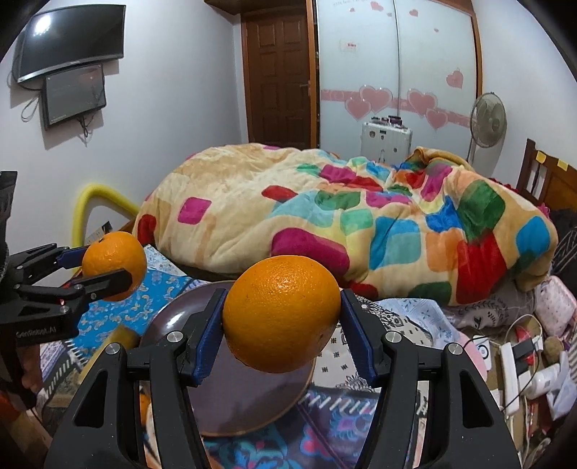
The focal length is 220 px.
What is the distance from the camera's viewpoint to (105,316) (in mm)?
244

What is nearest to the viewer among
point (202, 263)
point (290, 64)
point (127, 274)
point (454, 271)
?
point (127, 274)

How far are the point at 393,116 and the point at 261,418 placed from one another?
179.3 cm

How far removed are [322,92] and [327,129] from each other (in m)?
0.341

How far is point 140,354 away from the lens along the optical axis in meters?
0.063

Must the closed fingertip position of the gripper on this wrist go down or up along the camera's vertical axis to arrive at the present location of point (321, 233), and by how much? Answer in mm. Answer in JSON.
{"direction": "up", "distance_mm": 48}

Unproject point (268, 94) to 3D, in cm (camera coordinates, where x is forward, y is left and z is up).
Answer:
(218.2, 16.0, 166.6)

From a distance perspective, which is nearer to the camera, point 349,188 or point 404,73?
point 349,188

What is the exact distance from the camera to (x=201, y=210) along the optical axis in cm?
54.4

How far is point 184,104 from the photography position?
4.896ft

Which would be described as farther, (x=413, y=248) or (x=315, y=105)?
(x=315, y=105)

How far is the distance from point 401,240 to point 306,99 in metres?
2.267

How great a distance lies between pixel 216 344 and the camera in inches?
3.38

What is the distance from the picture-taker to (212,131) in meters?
1.980

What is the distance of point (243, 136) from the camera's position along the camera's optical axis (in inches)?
101.44

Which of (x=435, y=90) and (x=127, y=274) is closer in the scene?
(x=127, y=274)

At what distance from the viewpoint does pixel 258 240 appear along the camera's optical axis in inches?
17.23

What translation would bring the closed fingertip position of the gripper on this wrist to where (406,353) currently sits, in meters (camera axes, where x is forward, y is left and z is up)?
(-0.070, -0.041, -0.002)

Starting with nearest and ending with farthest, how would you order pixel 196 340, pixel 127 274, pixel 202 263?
pixel 196 340 → pixel 127 274 → pixel 202 263

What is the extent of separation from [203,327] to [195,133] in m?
2.074

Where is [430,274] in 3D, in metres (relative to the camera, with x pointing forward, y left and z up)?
(0.367, -0.294, -0.069)

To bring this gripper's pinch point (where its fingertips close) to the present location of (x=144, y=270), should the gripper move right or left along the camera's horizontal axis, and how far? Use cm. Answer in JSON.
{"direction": "left", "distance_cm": 11.8}

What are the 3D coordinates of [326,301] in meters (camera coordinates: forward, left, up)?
(0.090, -0.019, -0.026)

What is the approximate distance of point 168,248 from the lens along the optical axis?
0.559 meters

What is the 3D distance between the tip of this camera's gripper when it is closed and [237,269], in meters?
0.341

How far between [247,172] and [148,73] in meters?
1.278

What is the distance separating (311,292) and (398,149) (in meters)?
1.579
